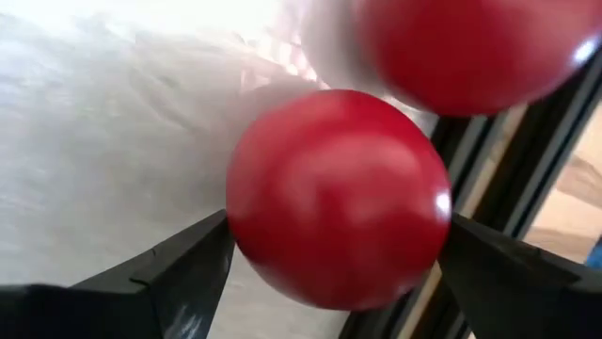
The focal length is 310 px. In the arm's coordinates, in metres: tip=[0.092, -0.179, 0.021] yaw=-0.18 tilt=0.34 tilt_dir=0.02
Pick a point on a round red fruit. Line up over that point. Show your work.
Round red fruit: at (336, 197)
Where the gripper would land: (332, 222)
Gap right in the image ≈ -0.012 m
Gap up in the image ≈ 0.021 m
Image right, in the arm's axes = (cos(yaw), sin(yaw)) = (cos(-0.18), sin(-0.18)) = (0.984, -0.179)
Image up, in the arm's axes = (-sin(yaw), cos(yaw)) = (0.179, 0.984)
Move = gap right × image right + gap up × image up = -0.012 × (0.984, -0.179) + 0.021 × (0.179, 0.984) = (-0.008, 0.023) m
Goal = tip + move = (0.092, -0.179) + (-0.008, 0.023) = (0.084, -0.156) m
Distance to move = √((-0.008)² + 0.023²) = 0.024 m
Lined up already (within 0.02 m)? 0.024 ≥ 0.02, so no
